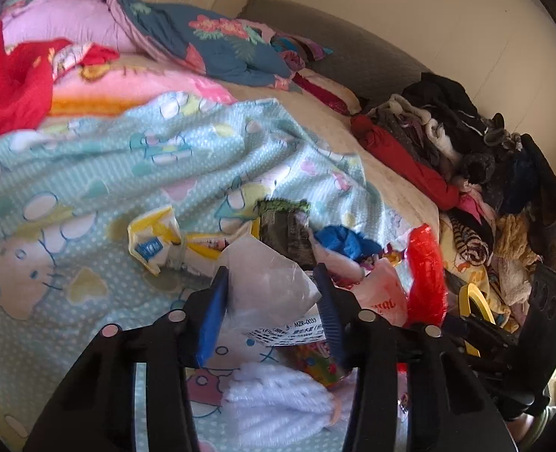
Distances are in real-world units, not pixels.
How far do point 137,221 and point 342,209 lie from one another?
27.0 centimetres

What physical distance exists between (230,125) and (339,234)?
202mm

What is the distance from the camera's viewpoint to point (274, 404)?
0.097m

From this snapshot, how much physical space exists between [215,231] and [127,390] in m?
0.156

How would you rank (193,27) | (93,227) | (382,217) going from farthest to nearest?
1. (193,27)
2. (382,217)
3. (93,227)

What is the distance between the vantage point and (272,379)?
102 millimetres

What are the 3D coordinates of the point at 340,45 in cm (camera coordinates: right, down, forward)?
(45.1, -123.5, 118.7)

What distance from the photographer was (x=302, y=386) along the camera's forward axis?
109 millimetres

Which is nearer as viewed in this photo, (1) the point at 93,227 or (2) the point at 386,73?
(1) the point at 93,227

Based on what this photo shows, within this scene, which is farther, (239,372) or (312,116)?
(312,116)

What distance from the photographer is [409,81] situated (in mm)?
1078

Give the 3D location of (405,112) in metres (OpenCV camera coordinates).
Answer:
(0.555, -0.478, 0.794)

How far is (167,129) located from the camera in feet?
0.795

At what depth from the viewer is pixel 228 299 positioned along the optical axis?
109 millimetres

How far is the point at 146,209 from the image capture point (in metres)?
0.172

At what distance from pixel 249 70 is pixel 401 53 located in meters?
1.232

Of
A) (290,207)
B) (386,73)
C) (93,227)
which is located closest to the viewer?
(93,227)

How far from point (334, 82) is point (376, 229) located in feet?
4.288

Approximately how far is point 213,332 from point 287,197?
0.209 metres

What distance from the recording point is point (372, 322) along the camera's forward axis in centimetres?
7.3

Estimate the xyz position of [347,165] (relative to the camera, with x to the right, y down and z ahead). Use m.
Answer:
(0.140, -0.121, 0.439)

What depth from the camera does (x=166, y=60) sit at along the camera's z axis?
0.520 meters

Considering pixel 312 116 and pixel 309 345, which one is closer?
pixel 309 345
